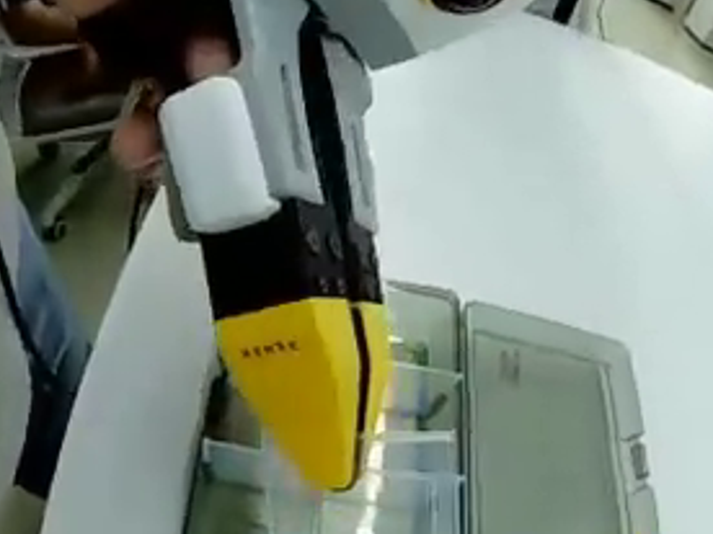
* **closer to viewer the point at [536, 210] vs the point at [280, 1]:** the point at [280, 1]
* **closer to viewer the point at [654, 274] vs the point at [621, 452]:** the point at [621, 452]
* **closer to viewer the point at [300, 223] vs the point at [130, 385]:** the point at [300, 223]
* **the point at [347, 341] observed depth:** 123 mm
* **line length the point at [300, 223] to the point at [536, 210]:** 359 mm
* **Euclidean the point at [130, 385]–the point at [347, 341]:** 196 mm
